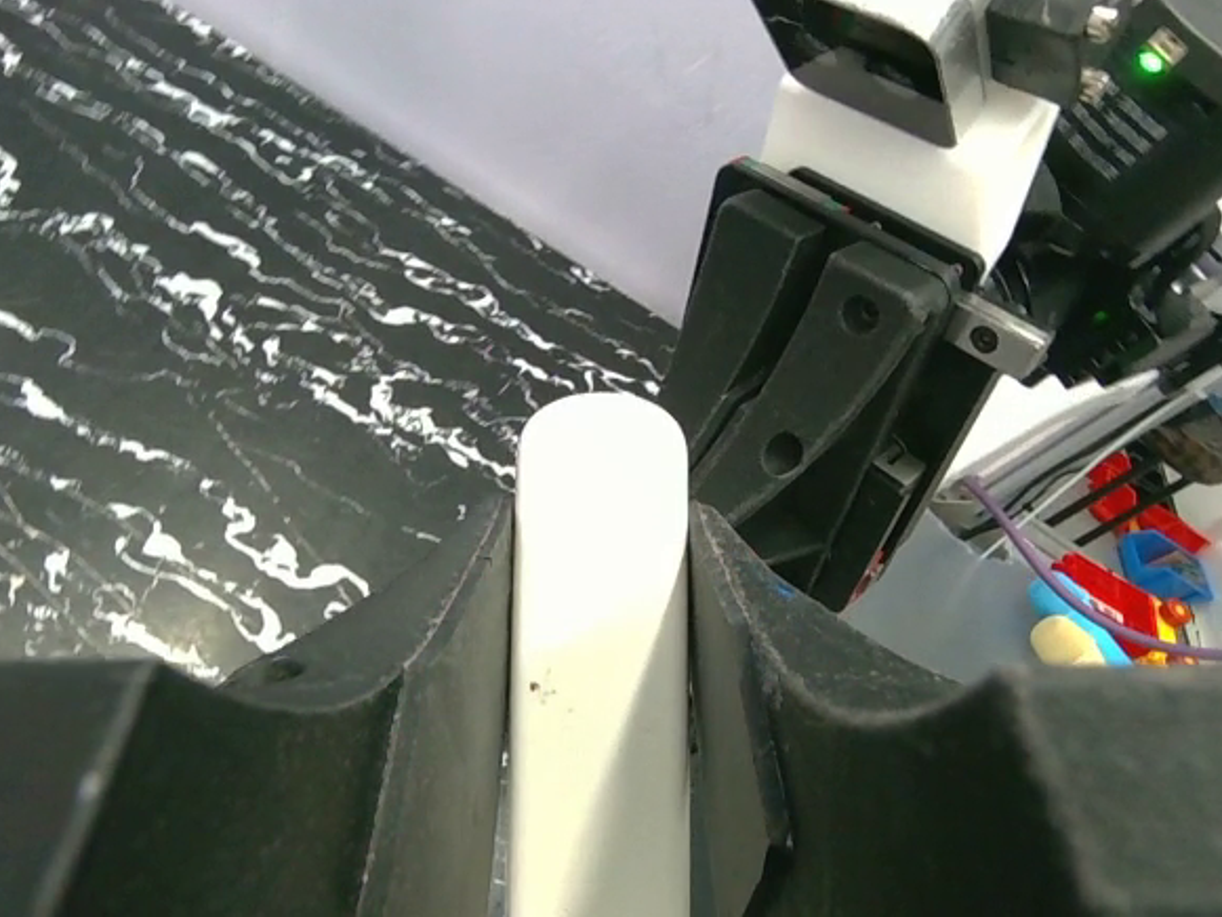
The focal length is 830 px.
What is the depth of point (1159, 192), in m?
0.193
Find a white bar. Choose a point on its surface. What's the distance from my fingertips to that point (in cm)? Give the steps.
Where the fingertips would meet: pixel (600, 519), depth ≈ 14.9 cm
White bar: pixel (600, 842), depth ≈ 11.9 cm
Ahead = object depth − fingertip depth = 11.9 − 14.9 = -3.0 cm
Right of the fingertips ≈ 0.0 cm
Down from the fingertips ≈ 4.3 cm
Total distance = √(ahead² + right² + down²) = √((-3.0)² + 0.0² + 4.3²) = 5.2 cm
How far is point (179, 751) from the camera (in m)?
0.041
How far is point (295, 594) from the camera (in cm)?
46.3
